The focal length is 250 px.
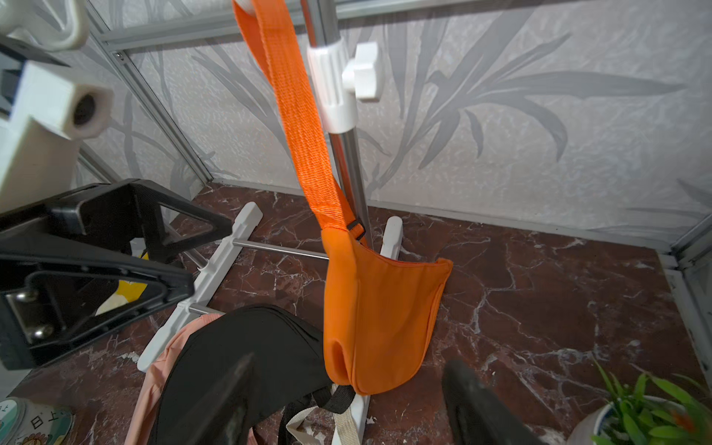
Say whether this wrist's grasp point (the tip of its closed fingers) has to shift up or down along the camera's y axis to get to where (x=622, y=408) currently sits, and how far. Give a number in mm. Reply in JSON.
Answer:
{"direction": "down", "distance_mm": 112}

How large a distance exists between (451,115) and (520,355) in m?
0.386

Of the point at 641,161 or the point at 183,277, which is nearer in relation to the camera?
the point at 183,277

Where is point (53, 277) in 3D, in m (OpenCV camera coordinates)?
(-0.146, 0.025, 0.124)

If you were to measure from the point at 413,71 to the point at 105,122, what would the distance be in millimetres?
417

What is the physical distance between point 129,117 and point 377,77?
2.677 ft

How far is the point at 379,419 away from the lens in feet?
1.210

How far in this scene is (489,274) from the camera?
47.1 centimetres

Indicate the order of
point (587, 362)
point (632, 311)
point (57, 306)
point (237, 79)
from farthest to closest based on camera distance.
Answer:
point (237, 79), point (632, 311), point (587, 362), point (57, 306)

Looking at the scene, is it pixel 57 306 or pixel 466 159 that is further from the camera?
pixel 466 159

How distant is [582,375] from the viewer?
1.168 ft

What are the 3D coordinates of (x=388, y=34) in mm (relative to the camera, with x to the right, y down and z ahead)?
(66, -283, 400)

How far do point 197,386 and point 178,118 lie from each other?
677mm

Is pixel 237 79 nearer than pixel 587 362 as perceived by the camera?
No

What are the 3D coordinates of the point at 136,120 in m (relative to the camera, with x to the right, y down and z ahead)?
(-0.577, -0.264, 0.681)

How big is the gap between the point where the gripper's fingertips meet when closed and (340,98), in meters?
0.144

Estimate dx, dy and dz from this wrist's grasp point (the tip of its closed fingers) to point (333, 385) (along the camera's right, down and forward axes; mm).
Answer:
(-22, 174, 277)

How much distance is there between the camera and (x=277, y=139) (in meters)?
0.652

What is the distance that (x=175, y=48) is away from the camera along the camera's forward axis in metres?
0.557

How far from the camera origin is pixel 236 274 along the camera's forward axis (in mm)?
582

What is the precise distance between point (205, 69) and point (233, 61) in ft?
0.300

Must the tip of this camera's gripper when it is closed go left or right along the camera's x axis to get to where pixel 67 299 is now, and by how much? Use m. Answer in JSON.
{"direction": "left", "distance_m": 0.148}

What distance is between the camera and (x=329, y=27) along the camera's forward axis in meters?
0.143

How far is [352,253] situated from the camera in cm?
19.8

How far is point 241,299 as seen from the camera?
1.771 feet

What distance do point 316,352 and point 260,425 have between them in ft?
0.451

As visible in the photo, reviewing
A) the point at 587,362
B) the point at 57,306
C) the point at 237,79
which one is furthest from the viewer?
the point at 237,79
